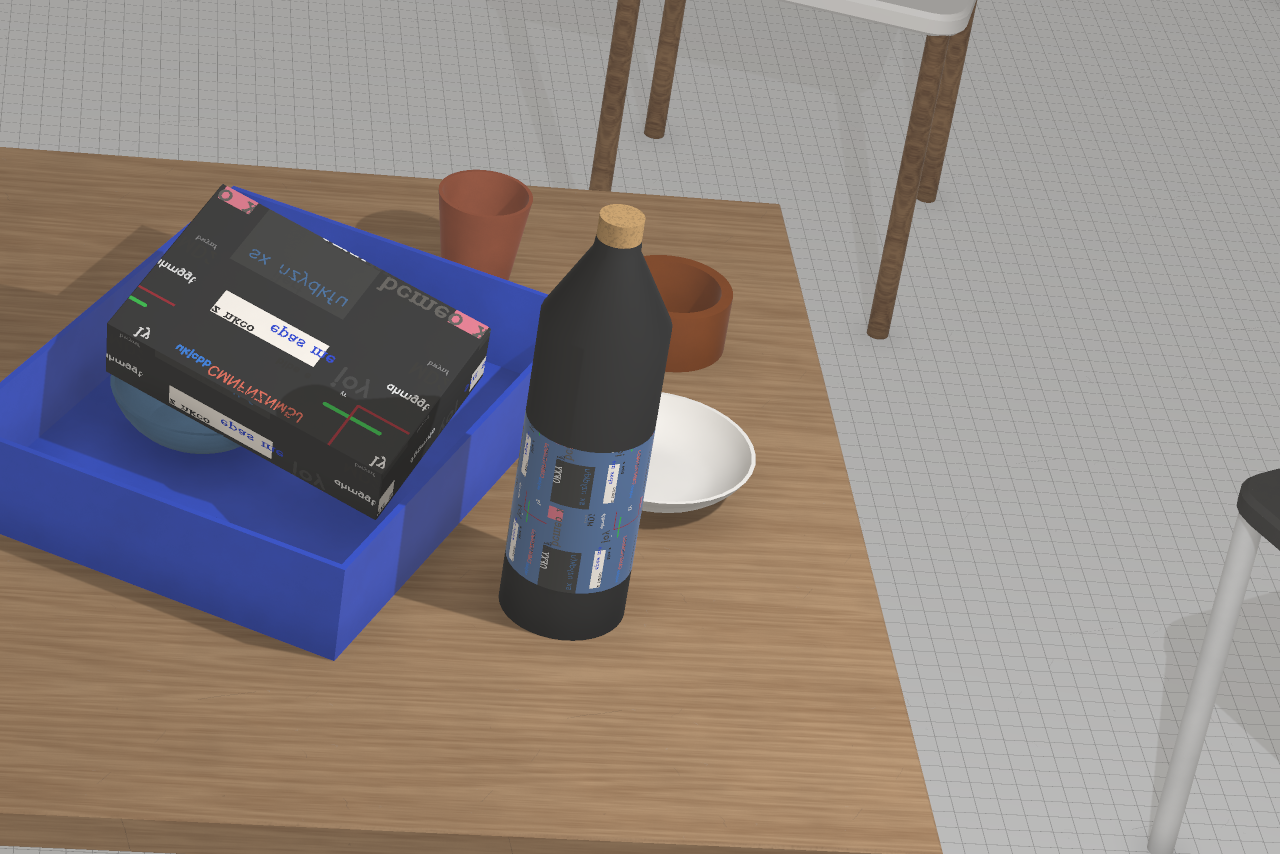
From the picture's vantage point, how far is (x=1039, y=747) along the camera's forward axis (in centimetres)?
408.3

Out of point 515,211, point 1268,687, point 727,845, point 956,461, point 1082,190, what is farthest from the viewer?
point 1082,190

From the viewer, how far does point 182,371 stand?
2.61 meters

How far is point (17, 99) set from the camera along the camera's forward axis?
16.282ft

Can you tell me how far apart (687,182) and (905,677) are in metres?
1.08

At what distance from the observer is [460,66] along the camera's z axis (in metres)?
5.21

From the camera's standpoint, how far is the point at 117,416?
106.89 inches

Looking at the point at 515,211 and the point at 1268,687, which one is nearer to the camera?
the point at 515,211

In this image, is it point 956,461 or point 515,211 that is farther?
point 956,461

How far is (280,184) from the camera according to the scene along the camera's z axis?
9.949 ft

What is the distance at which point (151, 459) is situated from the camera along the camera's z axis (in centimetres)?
267.5

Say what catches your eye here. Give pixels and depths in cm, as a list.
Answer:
- box (297, 350): 262.4 cm
- bottle (587, 439): 247.9 cm

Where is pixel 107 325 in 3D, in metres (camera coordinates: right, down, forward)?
(-0.370, -0.071, 2.617)

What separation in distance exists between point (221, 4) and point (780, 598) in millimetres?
2804

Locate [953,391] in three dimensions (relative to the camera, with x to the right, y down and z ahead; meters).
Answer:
(0.390, -0.044, 4.676)

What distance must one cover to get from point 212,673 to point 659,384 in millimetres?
351

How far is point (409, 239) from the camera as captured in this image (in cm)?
298.8

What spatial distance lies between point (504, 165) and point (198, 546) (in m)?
2.52
